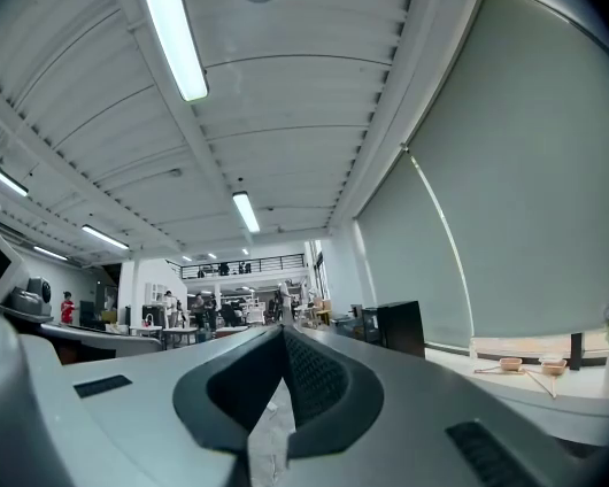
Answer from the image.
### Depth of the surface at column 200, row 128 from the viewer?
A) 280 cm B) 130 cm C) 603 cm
B

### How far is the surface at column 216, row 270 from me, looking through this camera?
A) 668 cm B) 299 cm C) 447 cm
C

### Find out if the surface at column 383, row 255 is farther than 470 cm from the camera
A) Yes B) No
B

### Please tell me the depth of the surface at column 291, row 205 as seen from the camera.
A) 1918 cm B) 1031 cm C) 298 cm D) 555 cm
C

